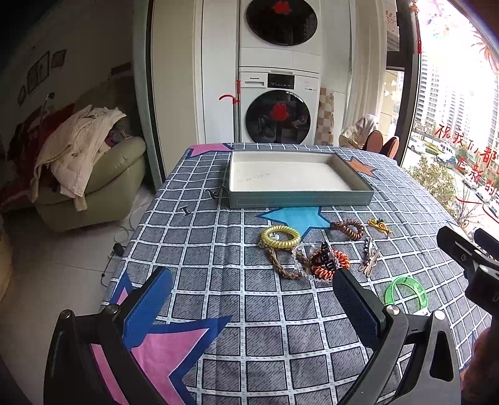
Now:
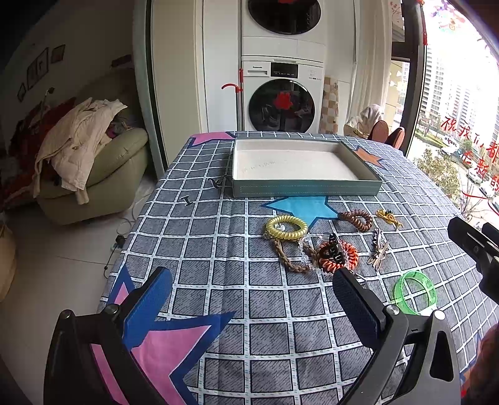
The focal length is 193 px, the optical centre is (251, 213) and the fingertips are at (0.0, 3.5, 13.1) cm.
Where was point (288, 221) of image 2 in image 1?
[282, 231]
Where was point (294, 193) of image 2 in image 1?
[288, 204]
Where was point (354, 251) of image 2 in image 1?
[345, 258]
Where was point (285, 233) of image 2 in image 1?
[279, 242]
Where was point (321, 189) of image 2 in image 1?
[314, 200]
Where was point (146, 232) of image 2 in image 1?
[146, 240]
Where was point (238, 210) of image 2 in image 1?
[234, 220]
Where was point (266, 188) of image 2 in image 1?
[261, 200]
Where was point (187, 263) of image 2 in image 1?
[186, 270]
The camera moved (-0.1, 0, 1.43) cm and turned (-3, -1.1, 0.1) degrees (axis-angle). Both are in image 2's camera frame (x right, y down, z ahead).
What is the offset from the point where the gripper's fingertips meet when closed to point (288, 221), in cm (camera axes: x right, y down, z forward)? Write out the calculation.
Match in image 1: (282, 231)
Lens distortion: small
With the camera's turn undone = (282, 231) rotated by (3, 1.1, -0.1) degrees = (286, 221)
Parallax in x = 286 - 288 = -2 px, too small to triangulate
Depth by eye ~ 28.3 cm
Right of the camera ~ 5.6 cm
Down from the camera ~ 1.3 cm
From the fingertips = (right, down, depth) - fingertips = (5.6, 1.3, 28.3) - (0.0, 3.5, 13.1) = (5.6, -2.2, 15.2) cm
If I closed now, would that point be between the fingertips? no
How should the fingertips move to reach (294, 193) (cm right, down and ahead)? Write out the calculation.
Match in image 1: (288, 204)
Lens distortion: small
With the camera's turn undone = (288, 204) rotated by (3, 1.1, -0.1) degrees = (292, 194)
Parallax in x = 292 - 294 = -2 px, too small to triangulate
Depth by eye ~ 32.4 cm
Right of the camera ~ 7.4 cm
Down from the camera ~ -3.4 cm
From the fingertips = (right, down, depth) - fingertips = (7.4, -3.4, 32.4) - (0.0, 3.5, 13.1) = (7.4, -6.9, 19.3) cm
If I closed now, would that point be between the fingertips? no
